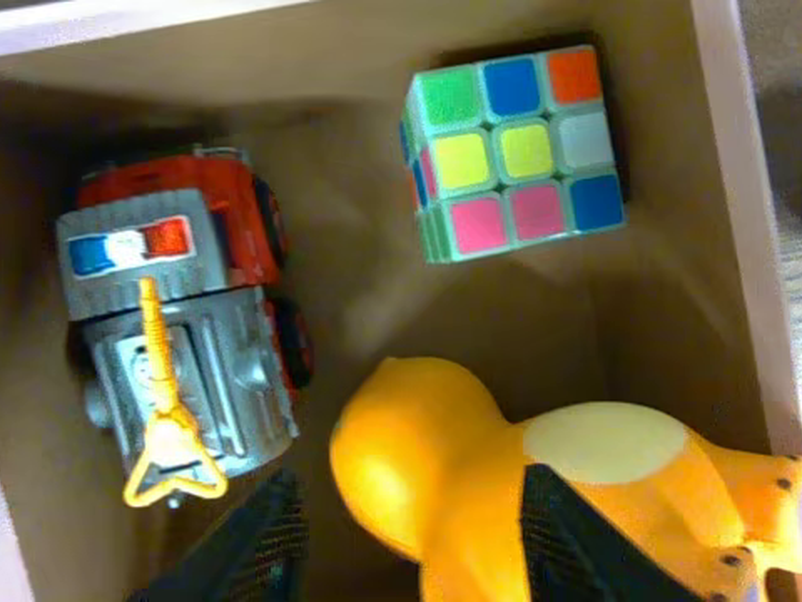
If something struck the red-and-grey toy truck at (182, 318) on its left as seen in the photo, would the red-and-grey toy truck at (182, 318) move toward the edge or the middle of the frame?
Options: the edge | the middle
the middle
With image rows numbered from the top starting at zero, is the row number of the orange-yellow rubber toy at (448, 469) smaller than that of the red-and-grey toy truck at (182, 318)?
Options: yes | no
no
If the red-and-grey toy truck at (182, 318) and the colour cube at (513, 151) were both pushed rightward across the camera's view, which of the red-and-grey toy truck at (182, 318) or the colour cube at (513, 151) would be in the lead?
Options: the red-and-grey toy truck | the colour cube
the colour cube
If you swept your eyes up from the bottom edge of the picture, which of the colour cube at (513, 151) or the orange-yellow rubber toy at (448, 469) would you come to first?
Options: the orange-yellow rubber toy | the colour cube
the orange-yellow rubber toy
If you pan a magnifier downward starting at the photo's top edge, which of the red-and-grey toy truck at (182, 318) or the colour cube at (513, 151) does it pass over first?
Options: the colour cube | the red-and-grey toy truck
the colour cube
